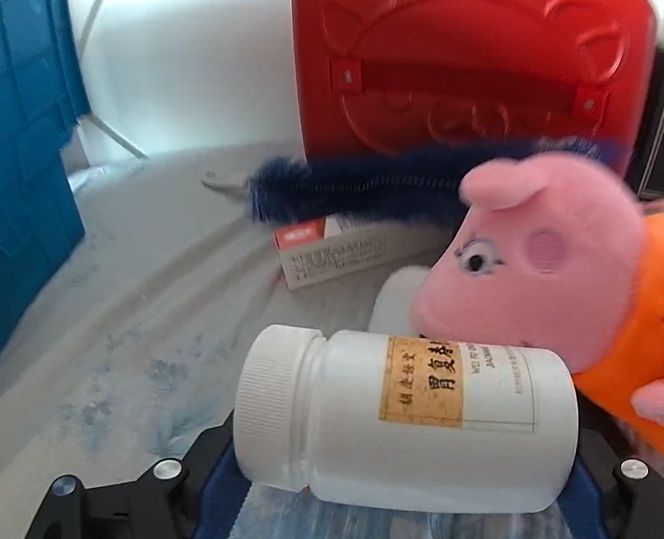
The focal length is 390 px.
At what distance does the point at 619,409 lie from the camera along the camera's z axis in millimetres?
124

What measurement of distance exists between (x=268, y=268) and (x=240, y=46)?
31.2 centimetres

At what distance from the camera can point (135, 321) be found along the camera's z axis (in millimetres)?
277

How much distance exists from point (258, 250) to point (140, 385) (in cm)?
14.4

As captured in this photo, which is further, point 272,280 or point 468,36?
point 272,280

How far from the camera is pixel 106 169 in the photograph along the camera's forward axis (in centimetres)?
53.4

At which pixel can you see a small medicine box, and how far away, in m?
(335, 257), 0.280 m

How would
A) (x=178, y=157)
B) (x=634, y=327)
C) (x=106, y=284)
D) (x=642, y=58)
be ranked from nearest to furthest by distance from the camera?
(x=634, y=327) → (x=642, y=58) → (x=106, y=284) → (x=178, y=157)

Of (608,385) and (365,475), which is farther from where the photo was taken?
(608,385)

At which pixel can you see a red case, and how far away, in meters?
[475, 60], 0.237 meters

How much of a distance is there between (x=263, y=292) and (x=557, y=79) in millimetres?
263

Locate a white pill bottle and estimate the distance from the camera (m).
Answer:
[408,423], 0.082 m

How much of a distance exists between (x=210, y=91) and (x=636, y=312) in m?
0.522

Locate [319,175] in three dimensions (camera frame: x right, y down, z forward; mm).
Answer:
(-11, -76, 313)

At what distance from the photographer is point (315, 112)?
30.9cm

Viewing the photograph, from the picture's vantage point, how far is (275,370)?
0.093 m

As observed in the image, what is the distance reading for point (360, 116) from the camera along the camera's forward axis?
0.976 feet

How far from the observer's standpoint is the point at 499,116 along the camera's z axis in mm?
255

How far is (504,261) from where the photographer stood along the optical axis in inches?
5.38

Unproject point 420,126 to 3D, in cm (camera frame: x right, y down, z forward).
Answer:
(6.5, -11.1, 28.3)
